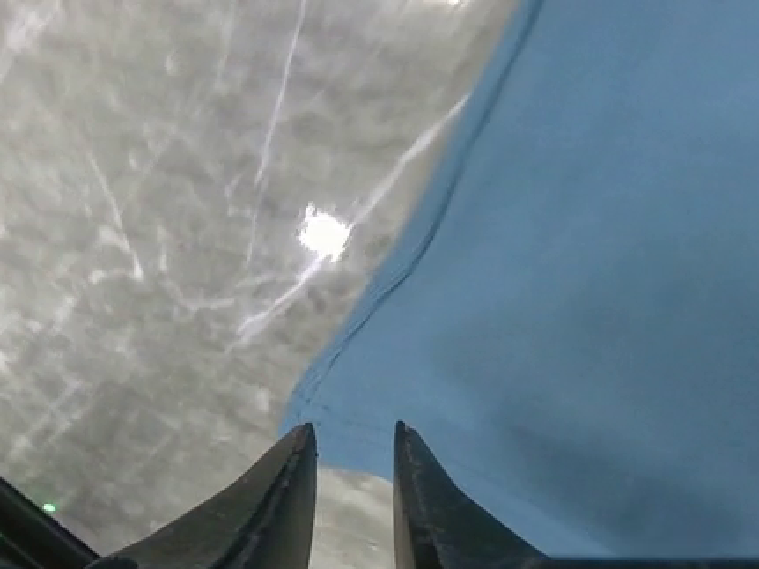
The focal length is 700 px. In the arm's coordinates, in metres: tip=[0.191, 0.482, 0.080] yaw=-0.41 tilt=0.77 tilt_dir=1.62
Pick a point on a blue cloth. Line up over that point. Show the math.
Blue cloth: pixel (641, 314)
Spot straight below the gripper: (446, 381)
Error right in the picture ~ 0.053 m
Error up in the picture ~ 0.023 m
Picture right, in the arm's axes = (cos(yaw), sin(yaw)) = (cos(-0.41), sin(-0.41)) = (0.917, -0.399)
Picture up, in the arm's axes = (-sin(yaw), cos(yaw)) = (0.399, 0.917)
Move = error right * picture right + error up * picture up = 0.053 * (0.917, -0.399) + 0.023 * (0.399, 0.917) = (0.058, 0.000) m
Goal = tip + move = (0.191, 0.482) + (0.058, 0.000) = (0.249, 0.482) m
Length of the move = sqrt(0.058**2 + 0.000**2) = 0.058 m
Lined up before the move (within 0.02 m)? 0.058 >= 0.02, so no
